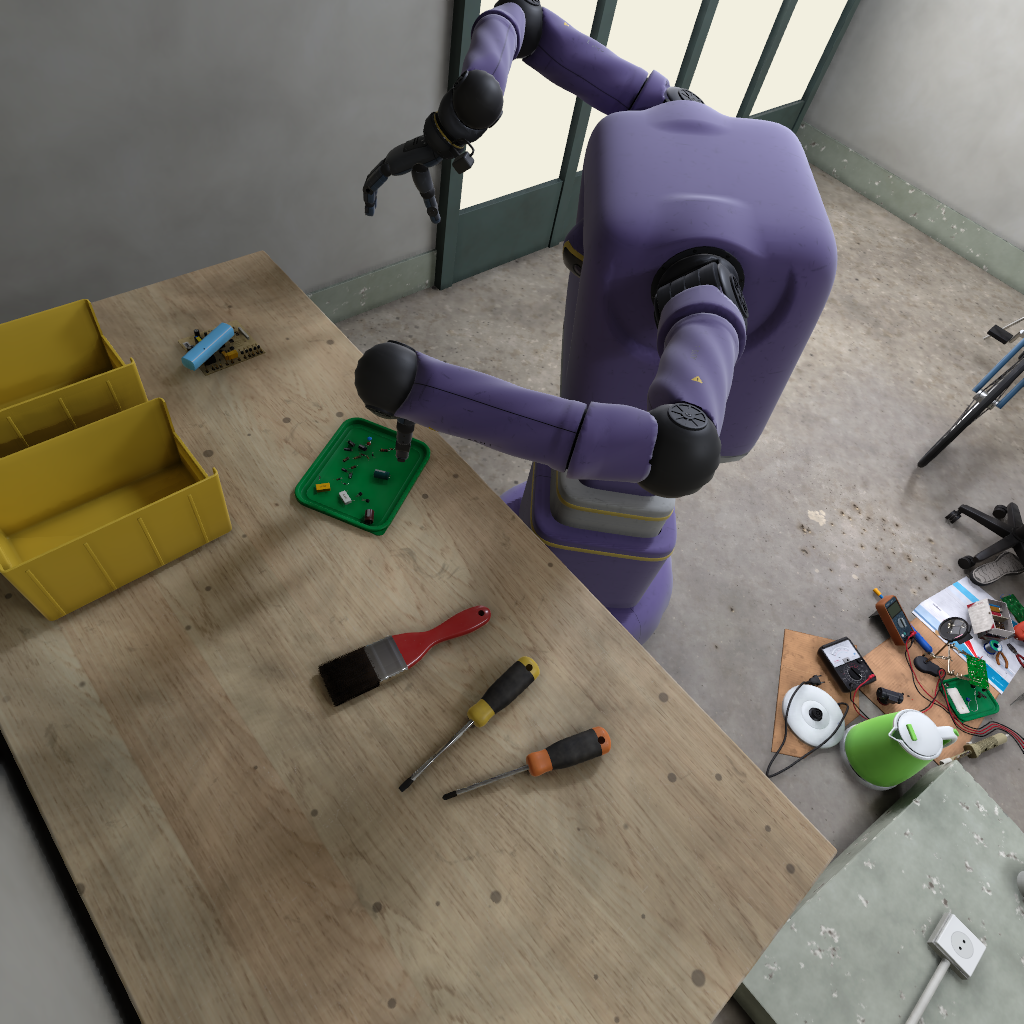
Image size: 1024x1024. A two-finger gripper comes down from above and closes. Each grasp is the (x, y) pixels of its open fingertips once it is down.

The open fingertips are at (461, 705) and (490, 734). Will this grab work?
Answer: Yes

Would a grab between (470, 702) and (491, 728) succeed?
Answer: Yes

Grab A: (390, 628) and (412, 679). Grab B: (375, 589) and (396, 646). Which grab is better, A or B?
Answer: A

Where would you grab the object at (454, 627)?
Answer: [[400, 623], [425, 671]]

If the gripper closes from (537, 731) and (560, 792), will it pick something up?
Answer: Yes

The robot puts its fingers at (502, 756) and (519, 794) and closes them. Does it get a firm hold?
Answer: No

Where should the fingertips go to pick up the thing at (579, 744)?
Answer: [[519, 750], [533, 789]]

